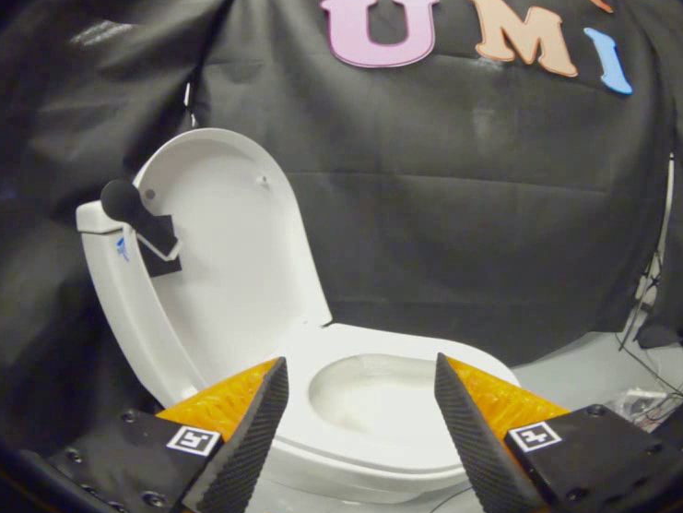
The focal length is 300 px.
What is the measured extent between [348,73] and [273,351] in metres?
0.743

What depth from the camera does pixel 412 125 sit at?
651 mm

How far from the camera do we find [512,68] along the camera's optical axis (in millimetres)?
550

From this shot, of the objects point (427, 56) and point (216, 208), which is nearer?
point (216, 208)

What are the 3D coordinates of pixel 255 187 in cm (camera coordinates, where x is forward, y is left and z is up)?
(52.3, 15.8, 14.1)

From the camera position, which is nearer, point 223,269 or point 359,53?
point 223,269

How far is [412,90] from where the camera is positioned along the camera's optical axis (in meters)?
0.620

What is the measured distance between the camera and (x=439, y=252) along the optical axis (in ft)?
2.472

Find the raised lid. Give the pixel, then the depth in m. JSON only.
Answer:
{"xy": [229, 244], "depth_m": 0.477}

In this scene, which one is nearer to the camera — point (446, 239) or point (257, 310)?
point (257, 310)

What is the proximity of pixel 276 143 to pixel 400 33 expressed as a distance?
47.2 cm

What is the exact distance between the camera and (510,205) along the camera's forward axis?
2.245 feet

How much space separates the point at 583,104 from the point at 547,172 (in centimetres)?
30.2

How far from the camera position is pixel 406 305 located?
2.688 ft

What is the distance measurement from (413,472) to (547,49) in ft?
3.608

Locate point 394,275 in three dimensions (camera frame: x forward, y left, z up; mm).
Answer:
(791, -141, -58)

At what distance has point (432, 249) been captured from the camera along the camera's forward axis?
752 mm

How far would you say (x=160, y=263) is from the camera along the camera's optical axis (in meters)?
0.327
